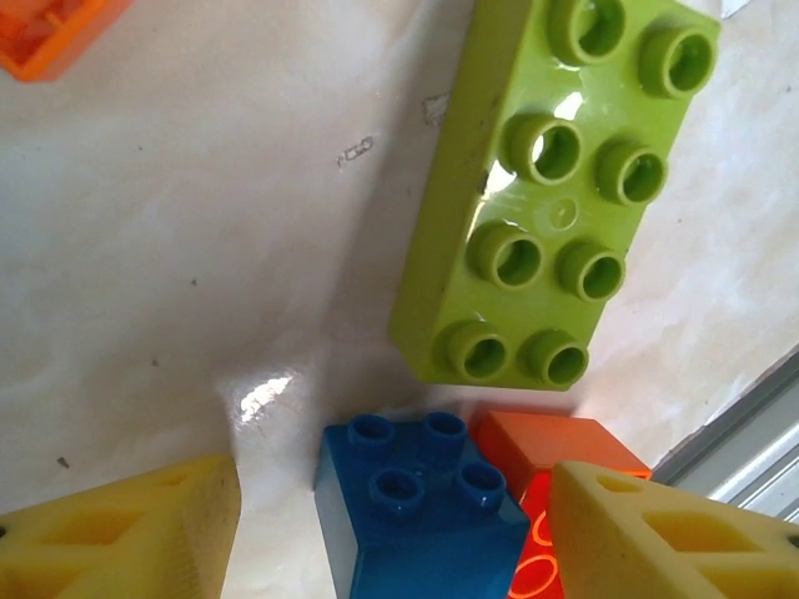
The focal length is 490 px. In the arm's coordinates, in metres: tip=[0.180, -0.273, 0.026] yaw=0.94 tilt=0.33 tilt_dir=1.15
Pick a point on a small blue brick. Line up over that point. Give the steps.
Small blue brick: pixel (422, 523)
Going straight down, the gripper lands at: (395, 482)
Offset right in the picture ≈ 0.000 m
Offset up in the picture ≈ 0.004 m
Picture right, in the arm's axes = (cos(yaw), sin(yaw)) = (cos(0.94), sin(0.94)) = (0.590, 0.808)
Picture up, in the arm's axes = (-sin(yaw), cos(yaw)) = (-0.808, 0.590)
Move = offset right × picture right + offset up × picture up = 0.000 × (0.590, 0.808) + 0.004 × (-0.808, 0.590) = (-0.003, 0.002) m
Target = tip + move = (0.180, -0.273) + (-0.003, 0.002) = (0.177, -0.271) m
Length of the move = √((-0.003)² + 0.002²) = 0.004 m
Already lined up (within 0.02 m)? 0.004 < 0.02, so yes
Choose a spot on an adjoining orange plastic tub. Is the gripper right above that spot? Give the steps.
Adjoining orange plastic tub: pixel (45, 34)
Going straight down, the gripper lands at: (395, 482)
Offset right in the picture ≈ -0.041 m
Offset up in the picture ≈ 0.074 m
Picture right, in the arm's axes = (cos(yaw), sin(yaw)) = (cos(0.94), sin(0.94)) = (0.590, 0.808)
Picture up, in the arm's axes = (-sin(yaw), cos(yaw)) = (-0.808, 0.590)
Move = offset right × picture right + offset up × picture up = -0.041 × (0.590, 0.808) + 0.074 × (-0.808, 0.590) = (-0.084, 0.011) m
Target = tip + move = (0.180, -0.273) + (-0.084, 0.011) = (0.096, -0.262) m
Length of the move = √((-0.084)² + 0.011²) = 0.085 m
Lined up (within 0.02 m)? 0.085 ≥ 0.02, so no
